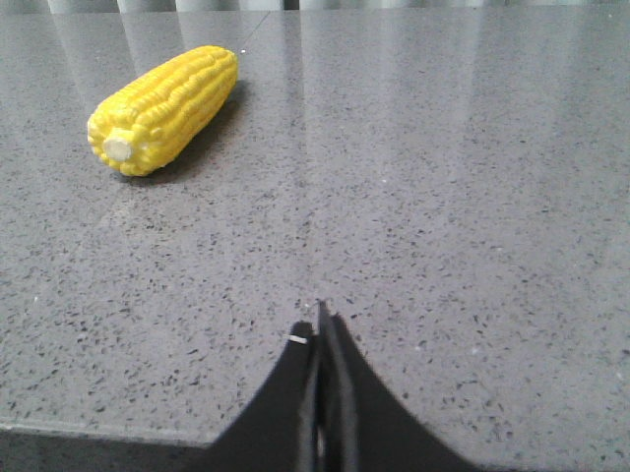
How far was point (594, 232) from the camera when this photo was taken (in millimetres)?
230

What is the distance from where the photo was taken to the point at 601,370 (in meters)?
0.17

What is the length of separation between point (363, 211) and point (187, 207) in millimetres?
94

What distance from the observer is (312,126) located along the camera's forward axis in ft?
1.14

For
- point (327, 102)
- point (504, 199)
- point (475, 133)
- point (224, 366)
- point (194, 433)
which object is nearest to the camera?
point (194, 433)

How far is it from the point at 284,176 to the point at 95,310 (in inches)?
5.10

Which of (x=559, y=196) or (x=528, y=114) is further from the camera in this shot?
(x=528, y=114)

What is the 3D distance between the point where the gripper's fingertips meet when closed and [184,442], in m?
0.06

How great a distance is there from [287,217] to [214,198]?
4.7 centimetres

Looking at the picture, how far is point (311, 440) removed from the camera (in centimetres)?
6.8

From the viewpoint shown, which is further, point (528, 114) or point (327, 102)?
point (327, 102)

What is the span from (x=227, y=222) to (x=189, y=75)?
12.0 centimetres

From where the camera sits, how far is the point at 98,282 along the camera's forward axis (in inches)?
8.39

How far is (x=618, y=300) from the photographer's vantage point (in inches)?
7.59

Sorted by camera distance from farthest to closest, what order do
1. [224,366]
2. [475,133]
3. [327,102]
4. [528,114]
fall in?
[327,102] → [528,114] → [475,133] → [224,366]

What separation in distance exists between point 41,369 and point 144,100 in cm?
15.2

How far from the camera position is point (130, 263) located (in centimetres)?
22.3

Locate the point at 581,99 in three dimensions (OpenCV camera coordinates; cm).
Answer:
(20.2, -9.4, 36.7)

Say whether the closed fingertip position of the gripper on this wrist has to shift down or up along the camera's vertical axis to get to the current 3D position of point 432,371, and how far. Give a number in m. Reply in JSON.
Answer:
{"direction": "down", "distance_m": 0.019}

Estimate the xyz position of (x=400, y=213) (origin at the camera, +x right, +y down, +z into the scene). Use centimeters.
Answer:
(4.5, -0.6, 24.9)

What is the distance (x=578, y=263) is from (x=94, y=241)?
0.22m

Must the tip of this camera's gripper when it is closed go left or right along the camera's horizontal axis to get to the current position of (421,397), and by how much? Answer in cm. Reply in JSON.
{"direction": "right", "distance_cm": 3.3}

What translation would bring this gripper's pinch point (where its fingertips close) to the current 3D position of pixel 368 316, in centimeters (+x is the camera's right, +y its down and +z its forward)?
(1.9, 0.4, 7.4)

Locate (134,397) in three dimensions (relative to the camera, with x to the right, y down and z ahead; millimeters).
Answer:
(-59, 58, 164)

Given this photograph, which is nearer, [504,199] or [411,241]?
[411,241]

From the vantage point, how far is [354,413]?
75 millimetres

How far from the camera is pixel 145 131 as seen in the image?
26.3 centimetres
